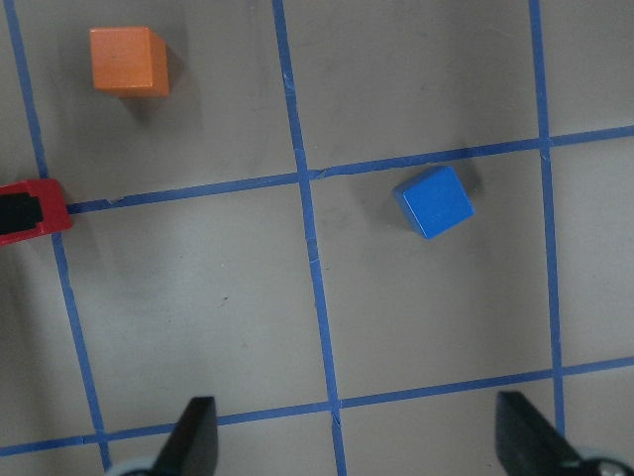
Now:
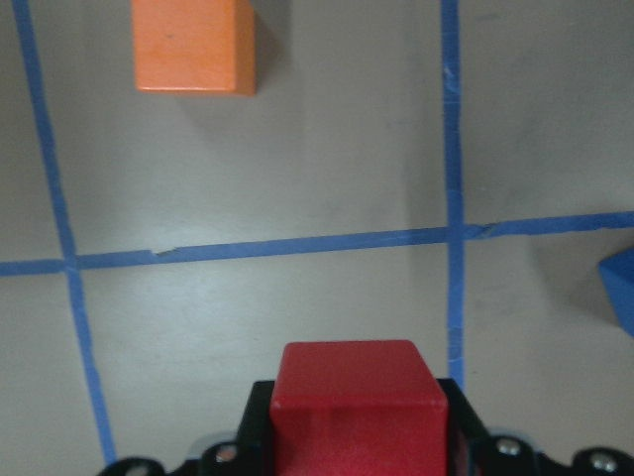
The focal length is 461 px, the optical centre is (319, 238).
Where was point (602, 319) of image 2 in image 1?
[402, 227]
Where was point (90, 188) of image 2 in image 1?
[65, 160]
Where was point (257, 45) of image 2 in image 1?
[169, 64]
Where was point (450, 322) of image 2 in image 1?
[307, 235]
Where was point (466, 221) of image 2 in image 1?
[308, 168]
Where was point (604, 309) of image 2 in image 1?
[402, 220]
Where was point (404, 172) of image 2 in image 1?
[267, 138]
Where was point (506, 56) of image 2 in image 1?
[320, 66]
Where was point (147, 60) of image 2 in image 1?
[100, 72]
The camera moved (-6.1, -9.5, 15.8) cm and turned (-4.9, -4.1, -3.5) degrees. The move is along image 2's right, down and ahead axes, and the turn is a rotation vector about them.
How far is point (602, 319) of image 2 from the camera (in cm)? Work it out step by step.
Match in image 1: (402, 227)
Lens distortion: small
Without the rotation = (402, 227) rotated by (4.9, 4.1, 3.5) degrees = (439, 193)
Disparity in x = 439 - 602 = -163 px
Pixels from centre = 439 - 319 = 120 px
Depth = (focal length * move right - pixels from centre * move ahead) / disparity = (461 * (-6.1) - 120 * 15.8) / (-163) = (-2812.1 - 1896) / (-163) = -4708.1 / (-163) = 28.9 cm
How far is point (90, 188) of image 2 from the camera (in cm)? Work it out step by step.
Match in image 1: (65, 160)
Lens distortion: small
Without the rotation = (65, 160) rotated by (4.9, 4.1, 3.5) degrees = (108, 108)
Disparity in y = 108 - 188 = -80 px
Pixels from centre = 108 - 238 = -130 px
Depth = (focal length * move down - pixels from centre * move ahead) / disparity = (461 * (-9.5) - (-130) * 15.8) / (-80) = (-4379.5 - (-2054)) / (-80) = -2325.5 / (-80) = 29.1 cm
